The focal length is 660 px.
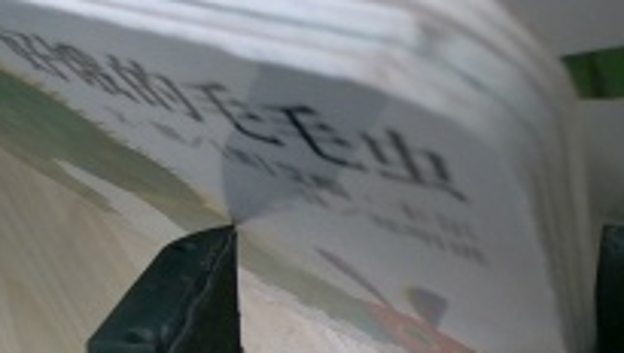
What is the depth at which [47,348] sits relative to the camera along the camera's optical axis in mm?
210

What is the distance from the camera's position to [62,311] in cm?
21.4

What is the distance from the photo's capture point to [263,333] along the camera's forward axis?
0.593 feet

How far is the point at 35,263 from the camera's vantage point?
229 millimetres

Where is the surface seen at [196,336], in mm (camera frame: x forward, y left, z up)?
(75, 13, -18)

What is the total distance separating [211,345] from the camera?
0.262 feet

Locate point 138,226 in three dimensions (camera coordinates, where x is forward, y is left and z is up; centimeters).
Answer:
(20.2, 5.2, -1.5)

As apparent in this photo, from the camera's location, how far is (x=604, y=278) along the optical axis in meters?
0.088

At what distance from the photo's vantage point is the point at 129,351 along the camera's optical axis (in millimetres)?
64

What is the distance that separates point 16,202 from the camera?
246mm

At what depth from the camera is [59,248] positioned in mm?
227
